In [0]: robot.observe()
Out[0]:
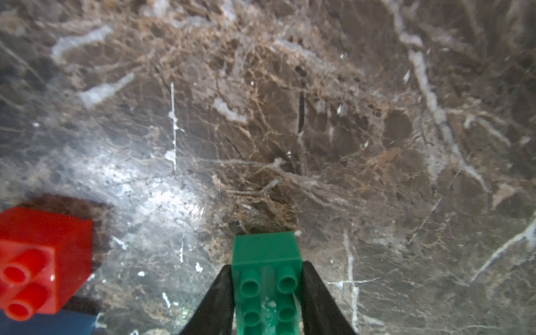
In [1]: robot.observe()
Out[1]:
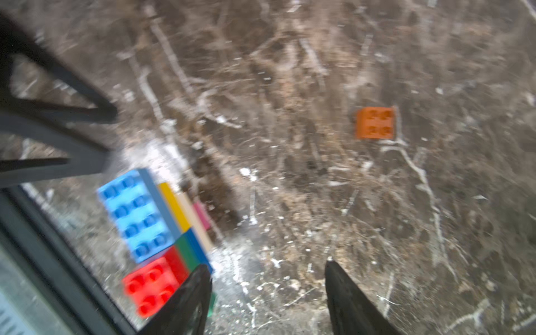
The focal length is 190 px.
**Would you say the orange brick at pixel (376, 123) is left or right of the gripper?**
Right

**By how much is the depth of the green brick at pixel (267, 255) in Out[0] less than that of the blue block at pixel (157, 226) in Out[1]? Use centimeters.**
6.2cm

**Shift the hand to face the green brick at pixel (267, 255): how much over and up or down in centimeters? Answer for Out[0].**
Left 0.1cm, then up 1.6cm

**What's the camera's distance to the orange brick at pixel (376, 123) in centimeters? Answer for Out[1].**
Approx. 20.7cm

